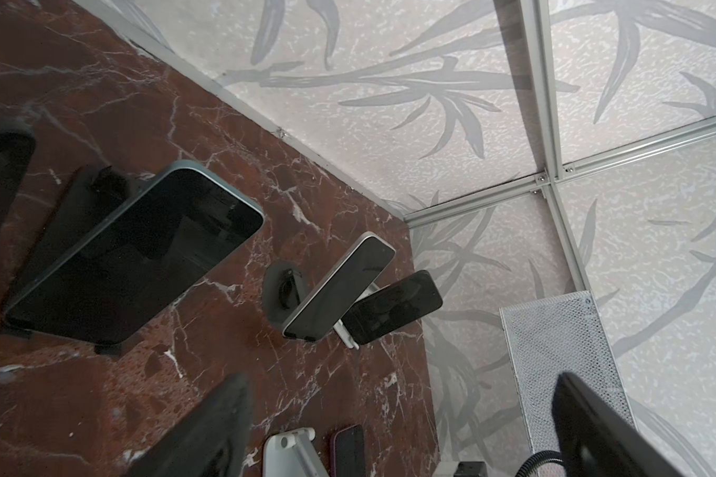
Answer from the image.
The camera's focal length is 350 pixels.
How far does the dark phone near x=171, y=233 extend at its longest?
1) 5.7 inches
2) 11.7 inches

1)

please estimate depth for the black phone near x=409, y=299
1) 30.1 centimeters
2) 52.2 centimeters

2)

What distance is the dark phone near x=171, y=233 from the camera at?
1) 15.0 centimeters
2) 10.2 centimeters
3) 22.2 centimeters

3)

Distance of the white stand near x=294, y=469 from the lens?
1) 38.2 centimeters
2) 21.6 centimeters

1)

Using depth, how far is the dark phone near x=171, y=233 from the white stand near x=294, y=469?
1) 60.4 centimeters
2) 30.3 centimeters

2)

